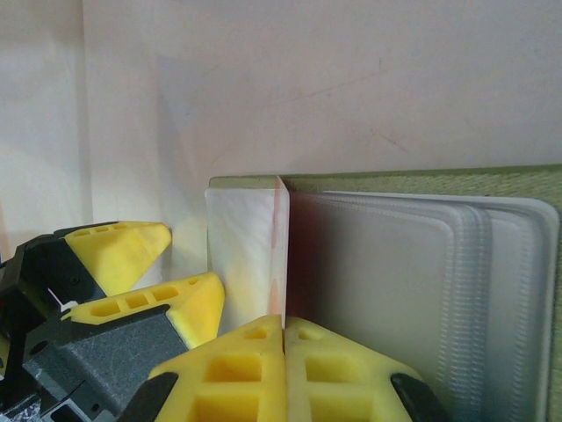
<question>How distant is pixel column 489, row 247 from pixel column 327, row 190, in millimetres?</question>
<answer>51</answer>
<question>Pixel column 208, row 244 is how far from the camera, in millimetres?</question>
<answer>187</answer>
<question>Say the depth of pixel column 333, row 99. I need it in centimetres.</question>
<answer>10.8</answer>
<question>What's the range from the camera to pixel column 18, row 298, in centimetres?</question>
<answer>16.2</answer>
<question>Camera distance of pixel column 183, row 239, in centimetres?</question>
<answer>22.4</answer>
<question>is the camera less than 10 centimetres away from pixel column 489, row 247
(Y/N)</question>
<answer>Y</answer>
